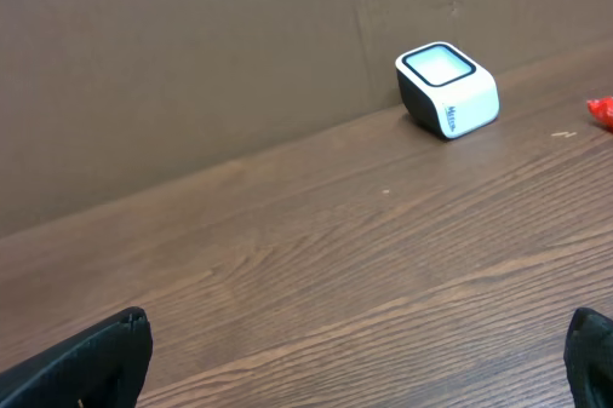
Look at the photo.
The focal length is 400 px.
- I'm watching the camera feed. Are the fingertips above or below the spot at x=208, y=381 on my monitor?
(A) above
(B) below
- (A)
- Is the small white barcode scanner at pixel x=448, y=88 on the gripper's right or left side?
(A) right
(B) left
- (A)
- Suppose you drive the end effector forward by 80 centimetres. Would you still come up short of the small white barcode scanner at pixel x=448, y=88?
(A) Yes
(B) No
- (B)
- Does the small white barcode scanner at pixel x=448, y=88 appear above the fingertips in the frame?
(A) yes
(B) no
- (A)
